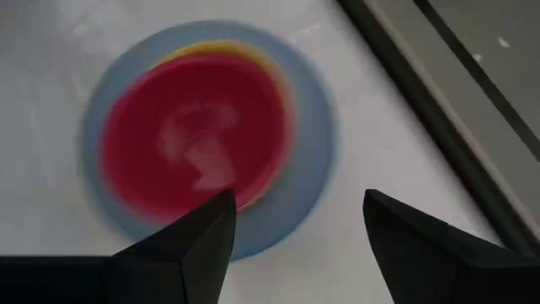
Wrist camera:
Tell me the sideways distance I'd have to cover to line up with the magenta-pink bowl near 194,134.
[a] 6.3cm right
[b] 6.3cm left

[b]

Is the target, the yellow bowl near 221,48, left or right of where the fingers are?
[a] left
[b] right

[a]

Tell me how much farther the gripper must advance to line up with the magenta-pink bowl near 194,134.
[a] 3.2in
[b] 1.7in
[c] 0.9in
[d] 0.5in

[a]

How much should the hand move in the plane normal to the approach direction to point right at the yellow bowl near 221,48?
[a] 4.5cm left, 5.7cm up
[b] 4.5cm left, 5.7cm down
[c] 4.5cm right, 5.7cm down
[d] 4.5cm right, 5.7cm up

[a]

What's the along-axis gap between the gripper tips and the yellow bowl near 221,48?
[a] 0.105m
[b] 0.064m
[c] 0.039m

[a]

